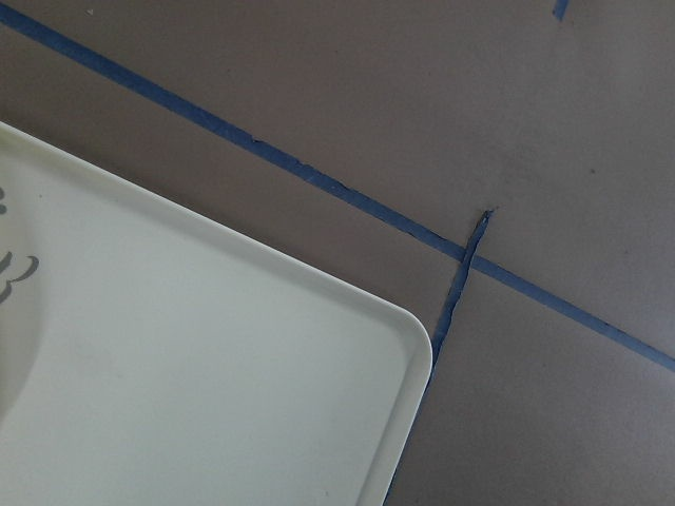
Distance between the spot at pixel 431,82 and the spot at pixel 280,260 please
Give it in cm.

It comes to 16.5 cm.

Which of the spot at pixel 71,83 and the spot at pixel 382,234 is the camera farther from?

Probably the spot at pixel 382,234.

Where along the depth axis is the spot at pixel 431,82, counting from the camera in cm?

Depth: 34.0 cm.

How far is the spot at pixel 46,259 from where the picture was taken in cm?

I'd estimate 25.6 cm.

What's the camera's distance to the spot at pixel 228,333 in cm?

28.6 cm.

